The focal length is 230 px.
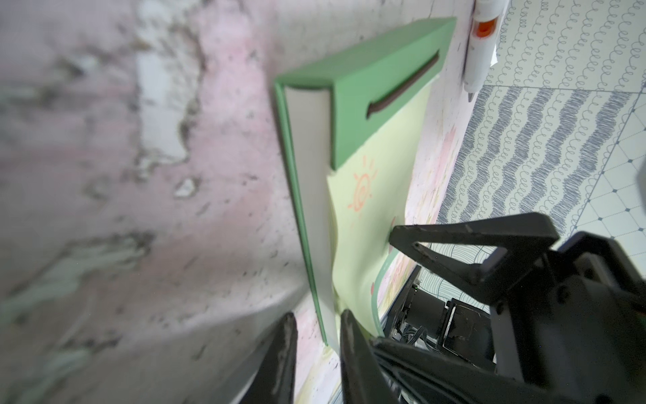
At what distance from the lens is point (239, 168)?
0.176 feet

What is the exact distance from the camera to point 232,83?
4.6 centimetres

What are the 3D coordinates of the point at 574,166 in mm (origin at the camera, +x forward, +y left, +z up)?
(499, -568, 62)

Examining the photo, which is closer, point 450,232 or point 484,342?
point 450,232

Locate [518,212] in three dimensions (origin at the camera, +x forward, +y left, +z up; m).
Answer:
(0.564, -0.501, -0.036)

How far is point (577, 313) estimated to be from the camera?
0.315 feet

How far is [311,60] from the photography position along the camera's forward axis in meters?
0.062

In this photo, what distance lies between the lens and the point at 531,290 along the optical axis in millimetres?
131

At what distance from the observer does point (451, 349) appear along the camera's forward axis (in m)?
0.333

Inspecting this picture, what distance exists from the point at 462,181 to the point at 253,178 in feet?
2.317

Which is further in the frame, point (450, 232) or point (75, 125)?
point (450, 232)

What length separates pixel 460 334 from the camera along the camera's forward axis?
1.103ft

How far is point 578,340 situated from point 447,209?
62.4 cm

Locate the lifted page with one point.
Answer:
[364,227]

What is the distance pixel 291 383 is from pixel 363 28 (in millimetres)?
121

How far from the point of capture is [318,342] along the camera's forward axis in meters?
0.134

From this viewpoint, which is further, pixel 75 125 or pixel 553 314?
pixel 553 314

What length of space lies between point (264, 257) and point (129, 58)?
0.177ft
